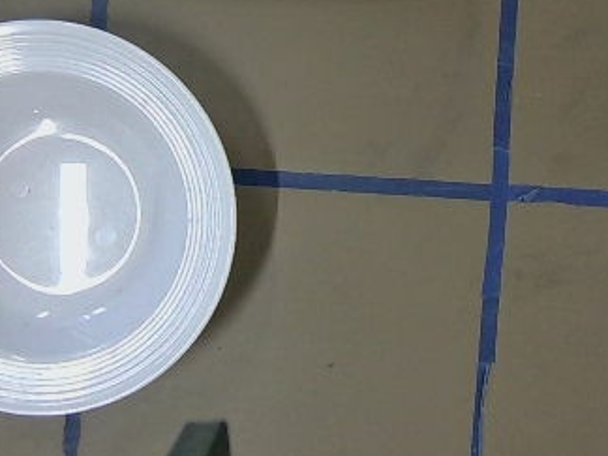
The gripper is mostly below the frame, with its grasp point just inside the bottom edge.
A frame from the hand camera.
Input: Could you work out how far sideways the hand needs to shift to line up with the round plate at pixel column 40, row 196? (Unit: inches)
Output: Should be 9.6 in to the left.
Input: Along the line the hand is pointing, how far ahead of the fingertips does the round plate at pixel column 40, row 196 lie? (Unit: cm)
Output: Roughly 35.9 cm.
